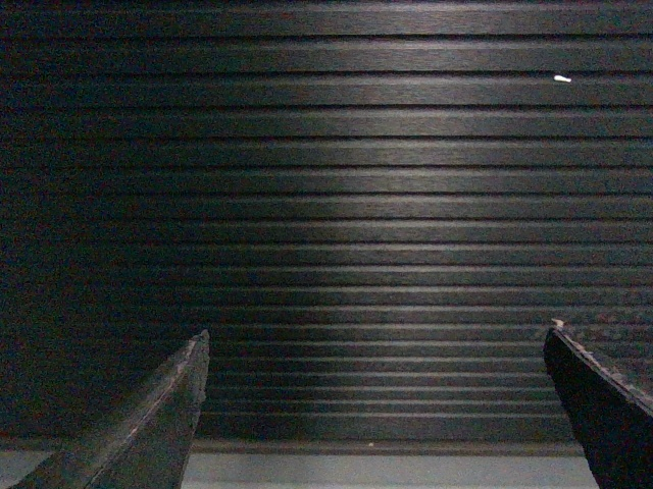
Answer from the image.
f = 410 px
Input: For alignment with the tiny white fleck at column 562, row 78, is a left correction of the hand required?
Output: No
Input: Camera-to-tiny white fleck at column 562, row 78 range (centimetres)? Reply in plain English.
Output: Seen from the camera, the tiny white fleck at column 562, row 78 lies at a depth of 29 centimeters.
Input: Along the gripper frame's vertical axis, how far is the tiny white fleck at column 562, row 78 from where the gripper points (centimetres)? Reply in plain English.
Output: The TCP, moving up or down in the tool frame to center on the tiny white fleck at column 562, row 78, needs to go 3 centimeters up.
